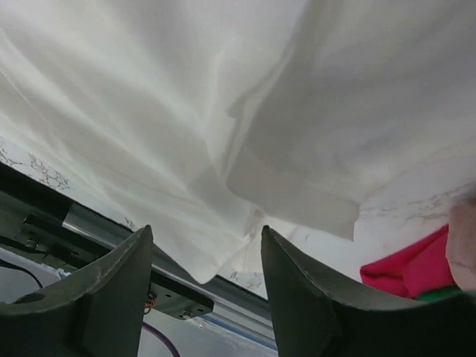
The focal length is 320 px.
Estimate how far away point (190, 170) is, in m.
0.165
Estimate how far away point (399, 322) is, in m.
0.044
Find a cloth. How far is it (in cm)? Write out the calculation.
Pixel: (416, 270)
Opposite edges: (403, 249), (424, 292)
Apparent span = sqrt((424 - 403)^2 + (292 - 249)^2) = 48 px
Actual span ≈ 2.8 cm
Distance from the camera = focal length * actual span / apparent span = 320 * 2.8 / 48 = 18.7 cm
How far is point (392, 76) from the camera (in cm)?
11.7
